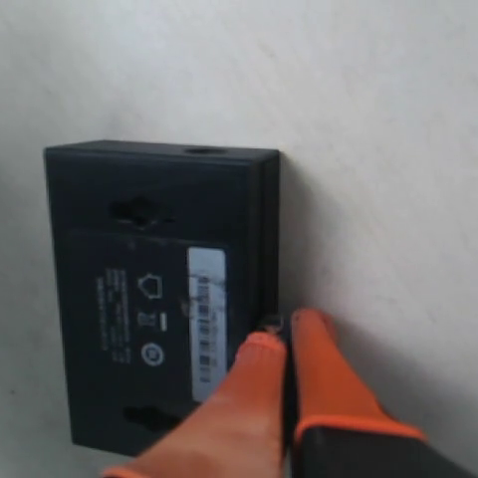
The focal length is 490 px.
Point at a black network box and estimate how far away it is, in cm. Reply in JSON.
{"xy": [165, 229], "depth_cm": 11.0}
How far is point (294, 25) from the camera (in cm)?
12.7
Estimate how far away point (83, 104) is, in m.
0.14
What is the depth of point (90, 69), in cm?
14.0
